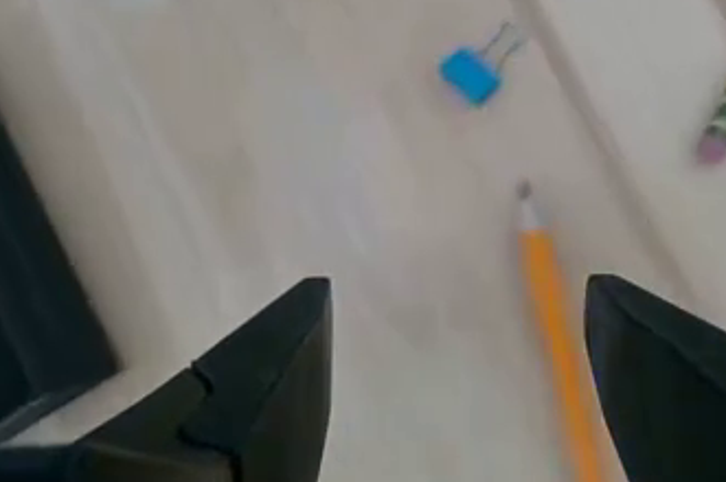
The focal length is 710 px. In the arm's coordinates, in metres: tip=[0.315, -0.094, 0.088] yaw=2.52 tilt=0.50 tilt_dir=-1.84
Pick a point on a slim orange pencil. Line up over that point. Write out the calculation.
Slim orange pencil: at (538, 255)
Where the gripper would land: (494, 283)
Gap right in the image: about 0.013 m
Gap up in the image: about 0.008 m
Image right, in the arm's axes = (cos(yaw), sin(yaw)) = (cos(2.52), sin(2.52)) = (-0.813, 0.582)
Image up, in the arm's axes = (-sin(yaw), cos(yaw)) = (-0.582, -0.813)
Move = gap right * image right + gap up * image up = 0.013 * (-0.813, 0.582) + 0.008 * (-0.582, -0.813) = (-0.015, 0.001) m
New position = tip + move = (0.315, -0.094) + (-0.015, 0.001) = (0.300, -0.093) m
Distance to move = sqrt((-0.015)^2 + 0.001^2) = 0.015 m
Lined up to begin with (within 0.02 m)? 0.015 < 0.02, so yes
